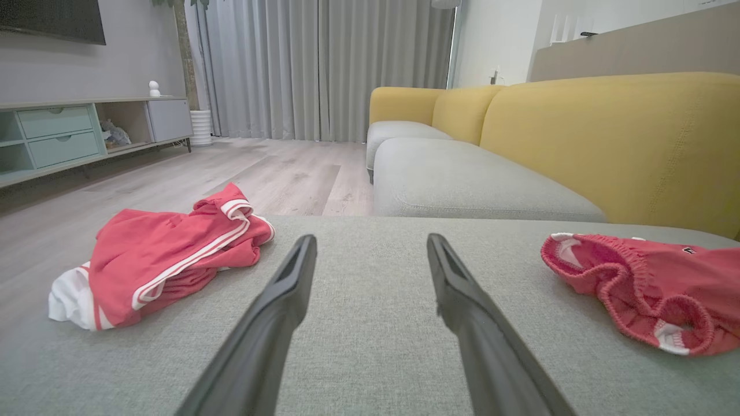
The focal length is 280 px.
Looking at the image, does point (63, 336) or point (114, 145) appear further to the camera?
point (114, 145)

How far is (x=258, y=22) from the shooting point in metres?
3.193

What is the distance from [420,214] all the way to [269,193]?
49.26 inches

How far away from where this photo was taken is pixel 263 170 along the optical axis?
86.26 inches

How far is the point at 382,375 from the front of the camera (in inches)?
8.13

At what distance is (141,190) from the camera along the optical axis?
5.399 feet

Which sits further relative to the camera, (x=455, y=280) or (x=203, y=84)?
(x=203, y=84)

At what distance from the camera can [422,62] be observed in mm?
3393

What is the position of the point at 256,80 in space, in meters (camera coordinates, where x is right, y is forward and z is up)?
(-1.379, 3.423, 1.710)

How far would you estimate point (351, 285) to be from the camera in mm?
295

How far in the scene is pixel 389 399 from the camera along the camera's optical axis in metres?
0.192

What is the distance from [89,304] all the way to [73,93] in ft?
8.493

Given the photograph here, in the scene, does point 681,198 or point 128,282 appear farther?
point 681,198

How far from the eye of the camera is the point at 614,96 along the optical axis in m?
0.759

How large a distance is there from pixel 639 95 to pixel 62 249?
1.941m

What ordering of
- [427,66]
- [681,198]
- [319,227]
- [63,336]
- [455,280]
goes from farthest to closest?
[427,66] > [681,198] > [319,227] > [63,336] > [455,280]

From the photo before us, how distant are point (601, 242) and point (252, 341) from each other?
31.0 cm

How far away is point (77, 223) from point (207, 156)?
57.62 inches

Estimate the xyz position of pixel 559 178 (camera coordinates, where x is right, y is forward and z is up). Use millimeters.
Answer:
(640, 942, 142)

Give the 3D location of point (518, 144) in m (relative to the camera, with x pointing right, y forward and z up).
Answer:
(0.648, 1.225, 0.333)

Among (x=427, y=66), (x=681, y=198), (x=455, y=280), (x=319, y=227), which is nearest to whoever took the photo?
(x=455, y=280)

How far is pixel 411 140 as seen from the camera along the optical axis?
143.8cm

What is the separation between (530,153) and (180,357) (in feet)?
4.163
